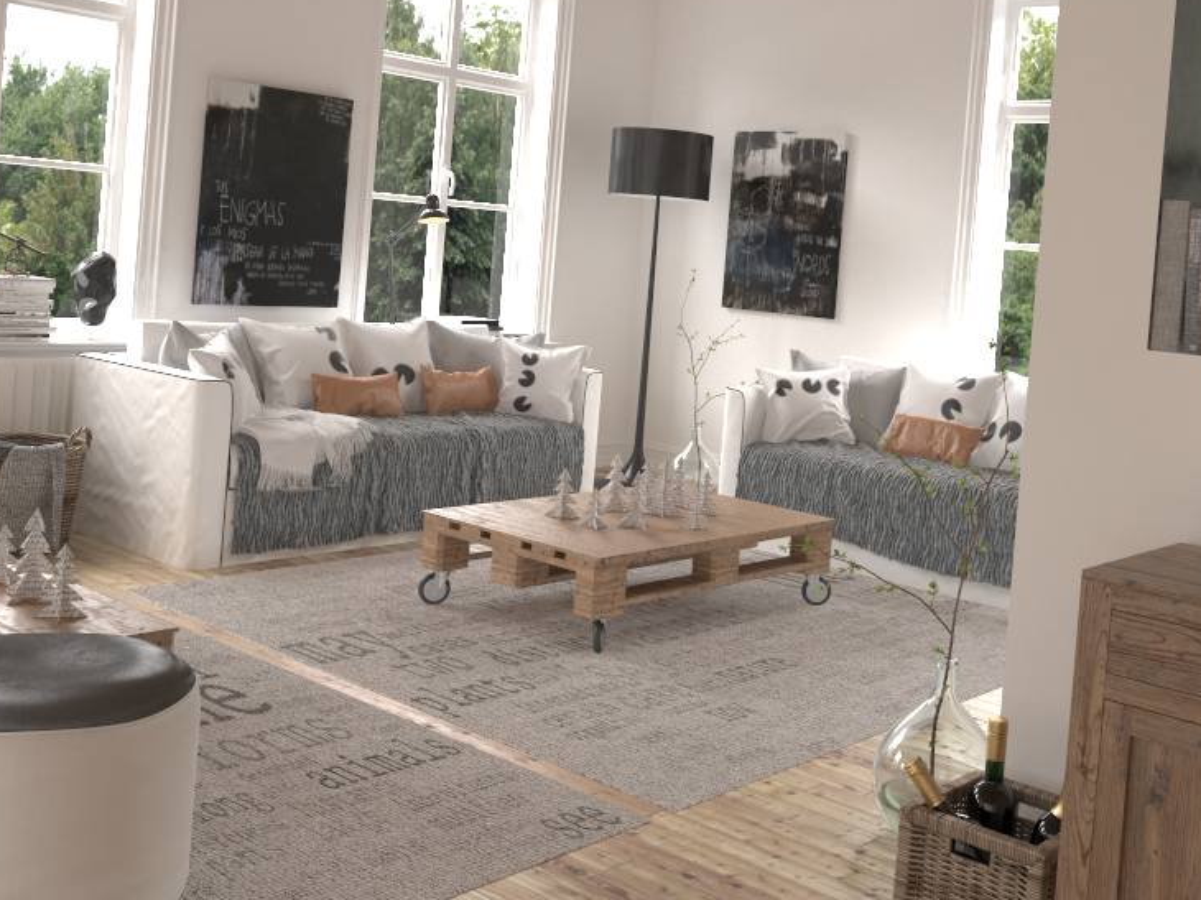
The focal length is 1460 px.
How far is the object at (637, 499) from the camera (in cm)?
464.7
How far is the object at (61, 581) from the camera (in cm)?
312.7
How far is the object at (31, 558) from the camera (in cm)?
325.8
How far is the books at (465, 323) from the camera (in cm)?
705.3
